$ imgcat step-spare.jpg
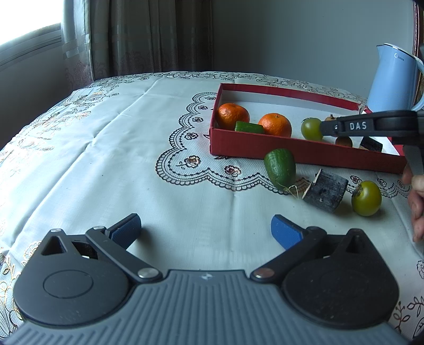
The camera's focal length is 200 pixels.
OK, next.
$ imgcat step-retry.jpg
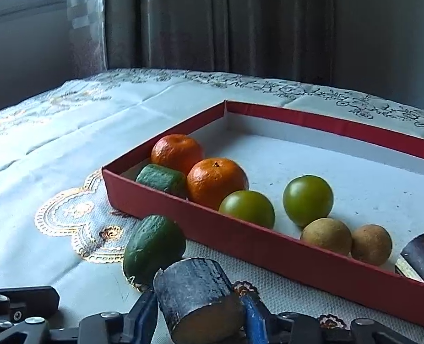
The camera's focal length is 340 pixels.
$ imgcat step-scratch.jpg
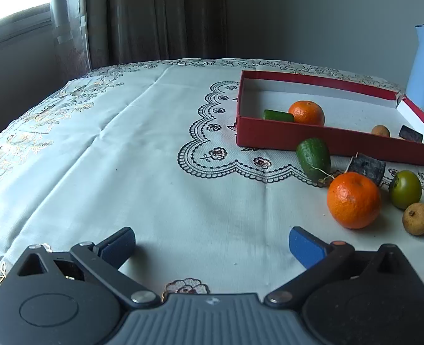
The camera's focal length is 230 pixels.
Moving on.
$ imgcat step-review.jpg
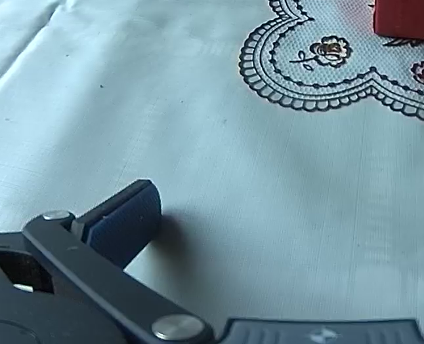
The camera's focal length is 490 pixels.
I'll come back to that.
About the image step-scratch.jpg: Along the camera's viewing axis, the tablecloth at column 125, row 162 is 22.6 centimeters out.
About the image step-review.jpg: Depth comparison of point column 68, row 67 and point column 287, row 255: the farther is point column 68, row 67.
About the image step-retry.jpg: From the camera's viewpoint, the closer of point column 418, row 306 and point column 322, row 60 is point column 418, row 306.
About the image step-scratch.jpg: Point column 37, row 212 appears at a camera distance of 17.1 centimeters.
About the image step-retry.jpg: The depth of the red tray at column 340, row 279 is 16.3 centimeters.
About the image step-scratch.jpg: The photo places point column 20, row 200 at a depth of 18.1 centimeters.
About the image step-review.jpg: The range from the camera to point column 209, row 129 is 18.6 centimeters.
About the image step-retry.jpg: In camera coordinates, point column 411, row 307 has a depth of 14.5 centimeters.
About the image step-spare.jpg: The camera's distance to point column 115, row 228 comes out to 10.4 centimeters.
